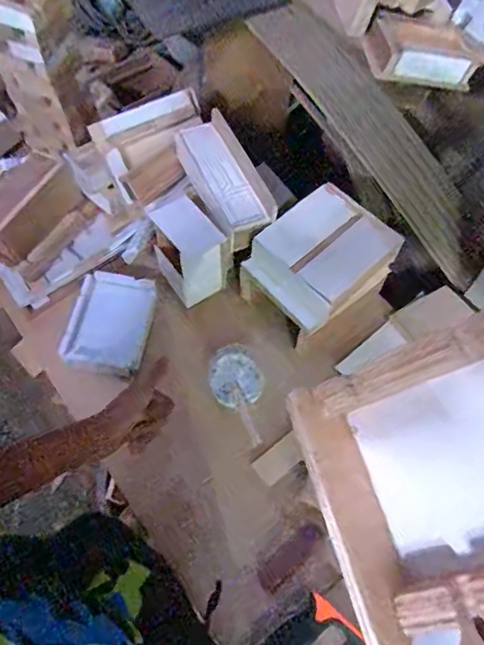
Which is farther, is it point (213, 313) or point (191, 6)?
point (191, 6)

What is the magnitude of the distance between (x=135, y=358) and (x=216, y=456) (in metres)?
0.199

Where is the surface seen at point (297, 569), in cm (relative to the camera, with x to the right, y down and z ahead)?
(7.4, 32.8, 65.0)

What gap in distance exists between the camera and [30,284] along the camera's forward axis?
2.592 feet

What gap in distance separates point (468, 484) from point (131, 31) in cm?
136.7

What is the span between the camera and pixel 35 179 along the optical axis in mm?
790

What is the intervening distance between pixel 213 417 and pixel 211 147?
44.1 cm

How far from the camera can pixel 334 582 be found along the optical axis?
63.7 cm

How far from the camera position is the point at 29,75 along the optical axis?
0.745m

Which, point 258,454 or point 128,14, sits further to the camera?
point 128,14

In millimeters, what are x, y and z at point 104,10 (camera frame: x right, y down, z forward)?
(-337, -767, 1204)

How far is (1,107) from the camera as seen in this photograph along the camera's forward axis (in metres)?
1.344

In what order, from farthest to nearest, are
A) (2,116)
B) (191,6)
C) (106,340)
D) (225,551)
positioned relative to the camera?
(2,116), (191,6), (106,340), (225,551)

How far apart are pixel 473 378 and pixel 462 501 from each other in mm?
60

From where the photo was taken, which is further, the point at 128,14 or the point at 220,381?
the point at 128,14

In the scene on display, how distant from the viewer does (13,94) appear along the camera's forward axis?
0.772 m

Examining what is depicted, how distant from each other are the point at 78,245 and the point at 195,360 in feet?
0.950

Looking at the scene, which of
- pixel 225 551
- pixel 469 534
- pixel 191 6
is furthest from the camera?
pixel 191 6

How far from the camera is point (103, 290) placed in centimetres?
80.8

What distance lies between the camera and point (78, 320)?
2.556 feet

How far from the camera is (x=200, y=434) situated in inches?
29.50

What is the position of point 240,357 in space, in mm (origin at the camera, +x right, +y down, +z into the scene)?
(-3, 57, 784)

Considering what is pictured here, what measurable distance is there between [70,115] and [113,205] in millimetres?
171
